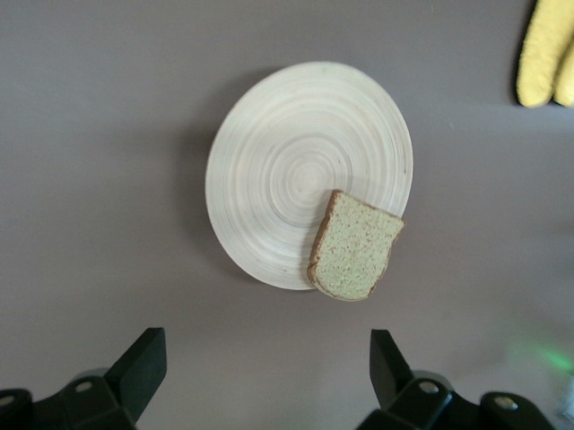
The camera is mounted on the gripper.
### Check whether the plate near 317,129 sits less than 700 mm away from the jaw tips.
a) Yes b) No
a)

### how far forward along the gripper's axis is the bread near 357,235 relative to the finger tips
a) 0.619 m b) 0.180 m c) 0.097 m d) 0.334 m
d)

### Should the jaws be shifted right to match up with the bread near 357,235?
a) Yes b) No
a)

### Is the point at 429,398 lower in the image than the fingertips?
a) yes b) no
a)

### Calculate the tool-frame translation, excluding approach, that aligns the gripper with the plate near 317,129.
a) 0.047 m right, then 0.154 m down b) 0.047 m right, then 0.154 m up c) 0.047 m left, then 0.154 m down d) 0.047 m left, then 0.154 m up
b)

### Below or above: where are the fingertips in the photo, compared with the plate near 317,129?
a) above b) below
b)

